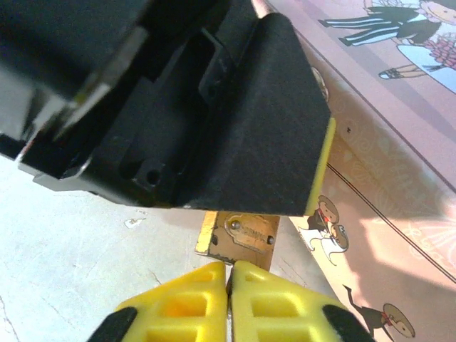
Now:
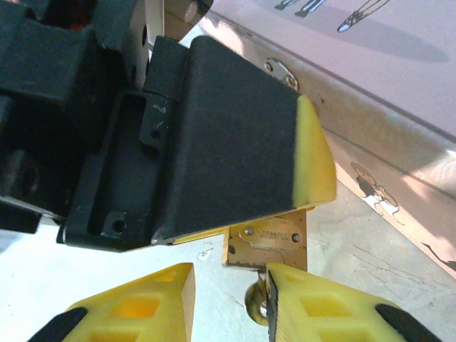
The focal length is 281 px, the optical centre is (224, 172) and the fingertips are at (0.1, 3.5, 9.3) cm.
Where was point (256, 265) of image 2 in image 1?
[233, 260]
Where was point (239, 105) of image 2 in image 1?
[294, 102]
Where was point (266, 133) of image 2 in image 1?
[304, 139]
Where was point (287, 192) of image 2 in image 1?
[304, 200]
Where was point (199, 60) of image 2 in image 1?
[277, 41]
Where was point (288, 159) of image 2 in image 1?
[312, 171]
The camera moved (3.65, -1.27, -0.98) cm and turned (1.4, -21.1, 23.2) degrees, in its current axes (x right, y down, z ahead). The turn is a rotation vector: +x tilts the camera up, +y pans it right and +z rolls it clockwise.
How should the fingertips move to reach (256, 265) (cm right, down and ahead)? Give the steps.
In image 1: (233, 260)
Lens distortion: small
Without the rotation = (233, 260) rotated by (-1.4, 21.1, -23.2) degrees = (382, 243)
Shift in x = 382 − 256 = 126 px
Pixels from centre = 382 − 224 = 158 px
Depth = (focal length × move right − pixels from centre × move ahead) ÷ shift = (281 × 3.65 − 158 × (-0.98)) ÷ 126 = (1025.65 − (-154.84)) ÷ 126 = 1180.49 ÷ 126 = 9.4 cm
Right of the camera = (x − centre x) × depth ÷ focal length = (256 − 224) × 9.4 ÷ 281 = 1.1 cm
Down from the camera = (y − centre y) × depth ÷ focal length = (265 − 172) × 9.4 ÷ 281 = 3.1 cm
From the fingertips = (right, down, depth) − fingertips = (1.1, 3.1, 9.4) − (0.1, 3.5, 9.3) = (1.0, -0.4, 0.1) cm
Between the fingers? yes
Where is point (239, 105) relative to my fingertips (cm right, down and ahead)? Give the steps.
In image 1: (294, 102)
Lens distortion: small
Without the rotation = (294, 102) rotated by (-1.4, 21.1, -23.2) degrees = (376, 51)
Shift in x = 376 − 239 = 137 px
Pixels from centre = 376 − 224 = 152 px
Depth = (focal length × move right − pixels from centre × move ahead) ÷ shift = (281 × 3.65 − 152 × (-0.98)) ÷ 137 = (1025.65 − (-148.96)) ÷ 137 = 1174.61 ÷ 137 = 8.6 cm
Right of the camera = (x − centre x) × depth ÷ focal length = (239 − 224) × 8.6 ÷ 281 = 0.5 cm
Down from the camera = (y − centre y) × depth ÷ focal length = (105 − 172) × 8.6 ÷ 281 = -2.1 cm
From the fingertips = (right, down, depth) − fingertips = (0.5, -2.1, 8.6) − (0.1, 3.5, 9.3) = (0.4, -5.6, -0.7) cm
Between the fingers? no
